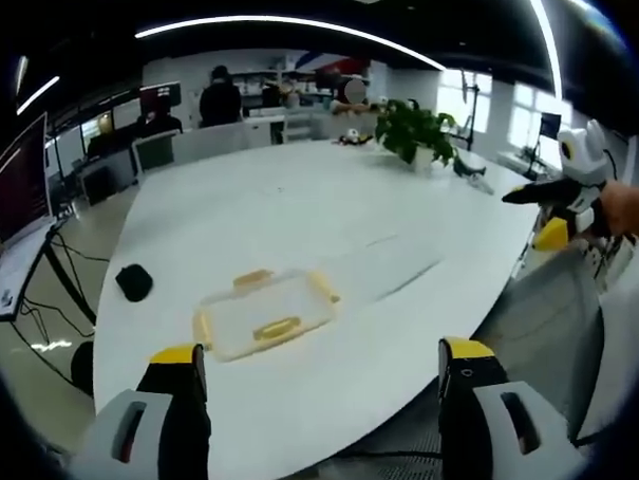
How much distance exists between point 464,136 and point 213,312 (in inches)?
103.70

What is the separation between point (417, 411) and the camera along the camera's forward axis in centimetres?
18.6

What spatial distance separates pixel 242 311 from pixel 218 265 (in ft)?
0.38

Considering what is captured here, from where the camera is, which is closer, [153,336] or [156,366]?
[156,366]

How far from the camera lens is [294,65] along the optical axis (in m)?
3.71

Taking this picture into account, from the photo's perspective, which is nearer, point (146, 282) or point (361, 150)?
point (146, 282)

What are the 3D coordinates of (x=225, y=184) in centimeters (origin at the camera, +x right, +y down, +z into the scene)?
(-31.0, -18.3, 67.9)

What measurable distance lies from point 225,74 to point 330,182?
7.245ft

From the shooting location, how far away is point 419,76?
4329mm

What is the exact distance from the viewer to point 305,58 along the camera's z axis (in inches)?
146.77

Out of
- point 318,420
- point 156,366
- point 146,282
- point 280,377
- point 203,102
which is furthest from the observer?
point 203,102

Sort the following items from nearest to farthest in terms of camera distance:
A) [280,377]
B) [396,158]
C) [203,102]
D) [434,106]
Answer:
1. [280,377]
2. [396,158]
3. [203,102]
4. [434,106]

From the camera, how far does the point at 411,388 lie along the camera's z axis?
0.20 meters

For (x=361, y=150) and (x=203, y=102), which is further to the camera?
(x=203, y=102)

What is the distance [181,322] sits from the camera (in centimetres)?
26.4

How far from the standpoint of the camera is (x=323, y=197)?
0.59m

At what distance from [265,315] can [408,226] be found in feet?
1.20

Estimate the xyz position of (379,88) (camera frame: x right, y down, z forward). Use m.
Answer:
(1.612, -4.105, 4.900)

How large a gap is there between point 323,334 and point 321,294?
68 mm

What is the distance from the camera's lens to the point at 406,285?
1.116 ft

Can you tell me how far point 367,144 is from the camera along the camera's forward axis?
4.062 feet

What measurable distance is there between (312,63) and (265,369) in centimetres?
546.0

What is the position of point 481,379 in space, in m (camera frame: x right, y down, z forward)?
(0.065, 0.056, 0.059)
